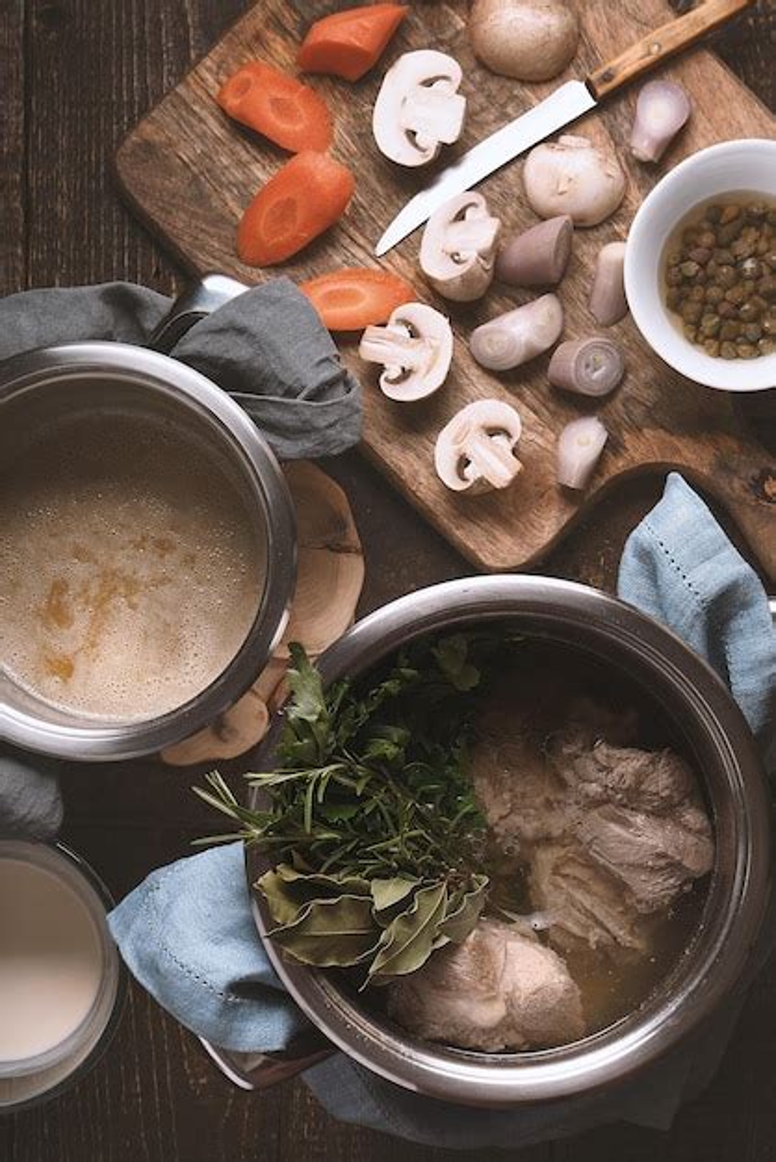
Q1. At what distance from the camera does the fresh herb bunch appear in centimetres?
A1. 94.0 centimeters

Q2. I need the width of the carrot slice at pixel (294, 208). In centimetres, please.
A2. 3.2 centimeters

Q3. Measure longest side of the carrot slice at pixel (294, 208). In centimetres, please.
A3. 6.1 centimeters

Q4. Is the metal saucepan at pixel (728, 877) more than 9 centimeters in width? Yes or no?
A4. yes

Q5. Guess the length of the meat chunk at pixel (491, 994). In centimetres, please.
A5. 7.3 centimeters

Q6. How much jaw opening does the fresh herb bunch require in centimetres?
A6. 10.6 centimeters

